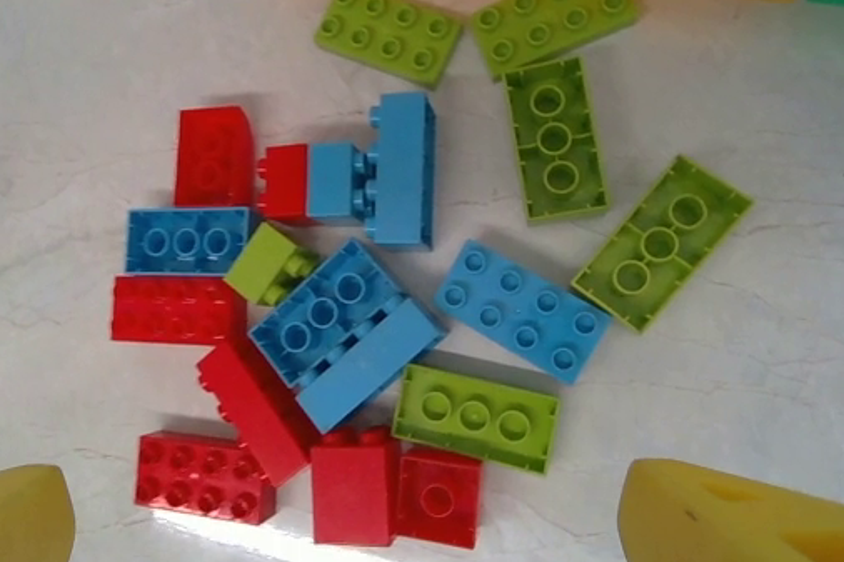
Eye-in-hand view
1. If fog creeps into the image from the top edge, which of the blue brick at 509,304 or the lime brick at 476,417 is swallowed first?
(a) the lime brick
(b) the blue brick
b
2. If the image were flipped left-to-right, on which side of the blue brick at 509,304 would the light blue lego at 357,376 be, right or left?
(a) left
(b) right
b
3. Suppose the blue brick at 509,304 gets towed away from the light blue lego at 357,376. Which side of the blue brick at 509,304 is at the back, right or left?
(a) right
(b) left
b
